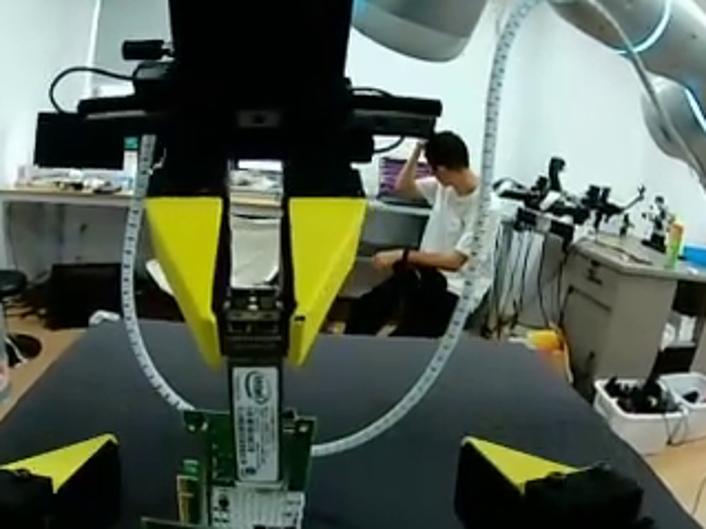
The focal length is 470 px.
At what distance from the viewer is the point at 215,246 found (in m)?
0.159

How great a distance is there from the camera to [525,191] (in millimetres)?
2407

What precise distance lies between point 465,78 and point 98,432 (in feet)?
9.927

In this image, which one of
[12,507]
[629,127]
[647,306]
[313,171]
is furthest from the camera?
[629,127]

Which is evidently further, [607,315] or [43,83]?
[43,83]

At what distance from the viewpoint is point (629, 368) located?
1824 mm

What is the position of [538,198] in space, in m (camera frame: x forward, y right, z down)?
(2.206, 0.943, -0.331)

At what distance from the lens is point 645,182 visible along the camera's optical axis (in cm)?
299.7

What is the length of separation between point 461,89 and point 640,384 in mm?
2093

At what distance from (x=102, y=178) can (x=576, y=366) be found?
105.64 inches

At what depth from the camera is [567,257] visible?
208.5 cm

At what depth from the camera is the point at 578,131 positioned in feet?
9.734

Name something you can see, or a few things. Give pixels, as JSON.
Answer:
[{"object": "optical module", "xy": [253, 397]}]

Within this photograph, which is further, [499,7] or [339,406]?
[499,7]

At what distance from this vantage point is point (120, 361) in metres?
0.517

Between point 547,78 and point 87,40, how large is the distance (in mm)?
3181

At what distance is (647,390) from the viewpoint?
65.84 inches

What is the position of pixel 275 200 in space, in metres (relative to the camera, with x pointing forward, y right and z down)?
(2.338, -0.391, -0.328)
